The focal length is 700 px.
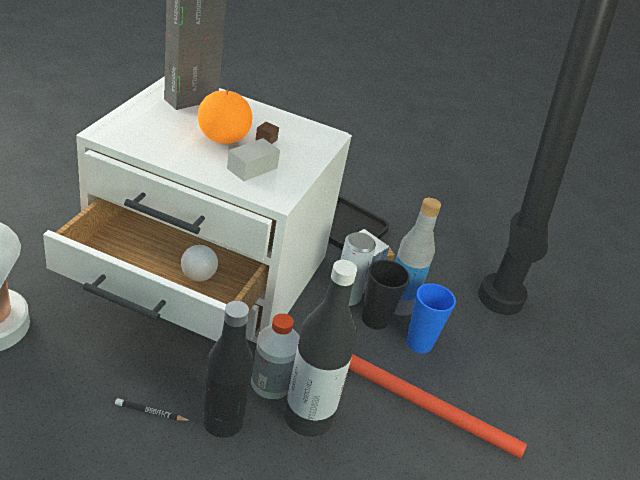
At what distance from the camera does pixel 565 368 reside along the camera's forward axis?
4.034ft

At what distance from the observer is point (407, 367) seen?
117.1cm

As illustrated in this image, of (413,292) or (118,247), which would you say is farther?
(413,292)

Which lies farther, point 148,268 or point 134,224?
point 134,224

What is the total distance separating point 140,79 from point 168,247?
2.576 feet

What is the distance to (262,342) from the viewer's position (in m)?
1.02

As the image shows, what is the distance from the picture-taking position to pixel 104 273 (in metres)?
1.02

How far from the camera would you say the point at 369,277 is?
1171 millimetres

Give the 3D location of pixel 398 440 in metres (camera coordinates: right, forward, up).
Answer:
(0.118, 1.055, -0.301)

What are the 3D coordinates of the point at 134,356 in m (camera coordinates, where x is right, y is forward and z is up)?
(-0.289, 1.097, -0.182)

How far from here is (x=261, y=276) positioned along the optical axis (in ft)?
3.49

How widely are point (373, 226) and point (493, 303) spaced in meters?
0.30

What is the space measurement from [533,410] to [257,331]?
46.8cm

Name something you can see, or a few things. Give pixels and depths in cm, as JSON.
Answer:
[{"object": "bottle", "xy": [417, 253], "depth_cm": 117.8}]

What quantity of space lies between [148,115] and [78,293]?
12.65 inches

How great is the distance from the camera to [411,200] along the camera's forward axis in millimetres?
1557

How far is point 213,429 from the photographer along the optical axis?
1.00 m

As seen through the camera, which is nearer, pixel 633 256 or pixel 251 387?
pixel 251 387
